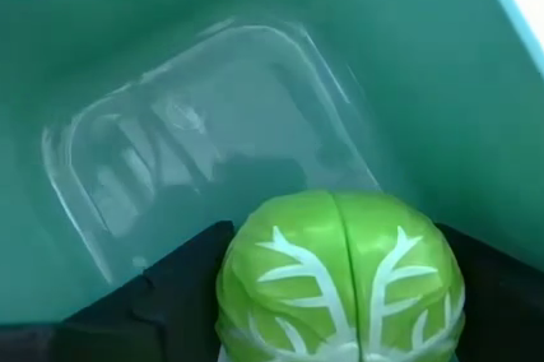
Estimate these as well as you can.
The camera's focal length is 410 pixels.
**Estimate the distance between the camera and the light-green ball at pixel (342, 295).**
roughly 7.2 centimetres

